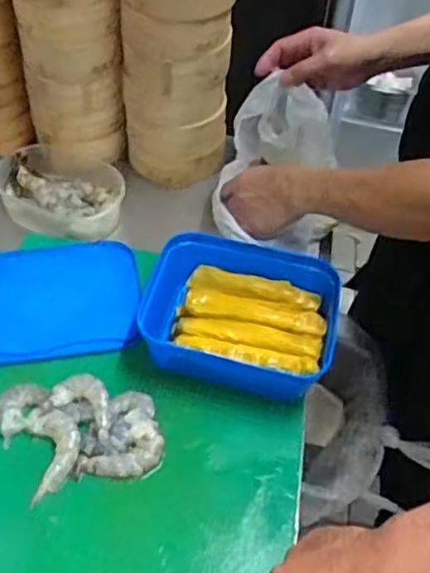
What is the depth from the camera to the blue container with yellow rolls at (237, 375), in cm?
74.2
